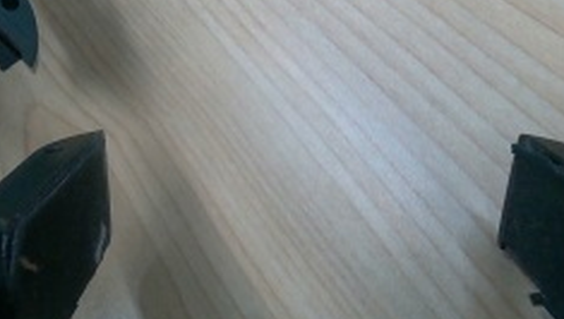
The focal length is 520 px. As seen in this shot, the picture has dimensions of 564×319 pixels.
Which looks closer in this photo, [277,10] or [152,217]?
[152,217]

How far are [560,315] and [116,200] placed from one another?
0.295 ft

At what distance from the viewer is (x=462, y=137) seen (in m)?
0.120

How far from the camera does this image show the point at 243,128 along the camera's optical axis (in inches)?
4.95

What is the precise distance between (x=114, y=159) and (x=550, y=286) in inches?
3.71

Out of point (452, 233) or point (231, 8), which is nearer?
point (452, 233)

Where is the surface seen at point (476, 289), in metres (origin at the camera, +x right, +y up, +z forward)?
(0.038, -0.025, 0.105)

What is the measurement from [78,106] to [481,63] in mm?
102

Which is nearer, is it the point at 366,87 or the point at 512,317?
the point at 512,317

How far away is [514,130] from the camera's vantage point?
0.394ft

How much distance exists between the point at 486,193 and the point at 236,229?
5.4 cm

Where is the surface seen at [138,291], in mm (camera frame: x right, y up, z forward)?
(-30, -28, 109)

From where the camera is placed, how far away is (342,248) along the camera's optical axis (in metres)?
0.111

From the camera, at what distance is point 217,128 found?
0.126 m

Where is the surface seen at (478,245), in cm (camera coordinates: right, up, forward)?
(4.0, -1.7, 10.9)

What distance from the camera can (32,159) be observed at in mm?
76

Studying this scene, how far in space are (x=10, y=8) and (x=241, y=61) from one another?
2.24 inches

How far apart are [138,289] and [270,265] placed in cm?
2.8

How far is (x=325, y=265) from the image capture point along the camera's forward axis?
0.109 metres

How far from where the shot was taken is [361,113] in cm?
12.5

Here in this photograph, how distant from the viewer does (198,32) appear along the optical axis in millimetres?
141
